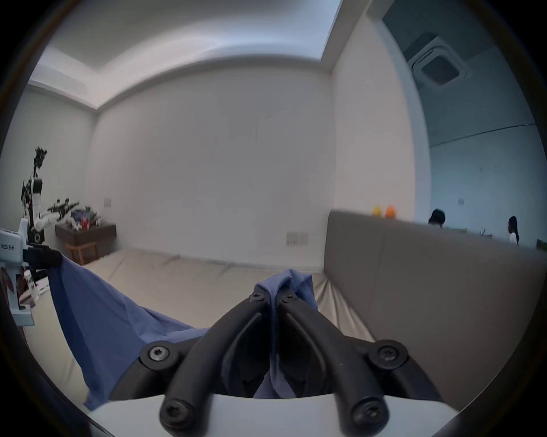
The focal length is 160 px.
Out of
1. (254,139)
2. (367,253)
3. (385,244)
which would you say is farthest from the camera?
(254,139)

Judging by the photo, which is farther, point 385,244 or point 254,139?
point 254,139

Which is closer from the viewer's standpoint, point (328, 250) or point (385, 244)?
point (385, 244)

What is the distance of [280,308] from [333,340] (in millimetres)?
37

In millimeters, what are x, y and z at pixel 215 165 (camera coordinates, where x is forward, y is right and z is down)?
(1279, -499, -459)

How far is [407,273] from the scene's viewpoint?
376 mm

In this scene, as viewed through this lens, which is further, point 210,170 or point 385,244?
point 210,170

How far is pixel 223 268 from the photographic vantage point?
51.65 inches

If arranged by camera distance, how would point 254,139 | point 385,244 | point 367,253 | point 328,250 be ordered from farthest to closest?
1. point 254,139
2. point 328,250
3. point 367,253
4. point 385,244

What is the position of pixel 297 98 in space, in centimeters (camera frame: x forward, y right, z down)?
(124.6, 22.1, -114.4)

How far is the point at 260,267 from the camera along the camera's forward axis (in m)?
1.318

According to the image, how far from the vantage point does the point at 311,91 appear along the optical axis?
4.069ft

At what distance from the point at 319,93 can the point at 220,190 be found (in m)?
1.341

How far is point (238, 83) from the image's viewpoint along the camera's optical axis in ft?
4.049

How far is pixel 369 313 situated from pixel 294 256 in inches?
32.55

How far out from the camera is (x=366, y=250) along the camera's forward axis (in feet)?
2.165

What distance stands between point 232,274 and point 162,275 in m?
0.584

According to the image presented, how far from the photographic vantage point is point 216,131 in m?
1.264

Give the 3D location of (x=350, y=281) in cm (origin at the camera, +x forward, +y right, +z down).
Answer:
(76.1, 41.2, 33.4)

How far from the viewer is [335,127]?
1.262 m

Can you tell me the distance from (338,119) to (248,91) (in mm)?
902

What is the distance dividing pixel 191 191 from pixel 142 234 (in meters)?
0.748

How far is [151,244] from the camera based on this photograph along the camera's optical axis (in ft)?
4.264
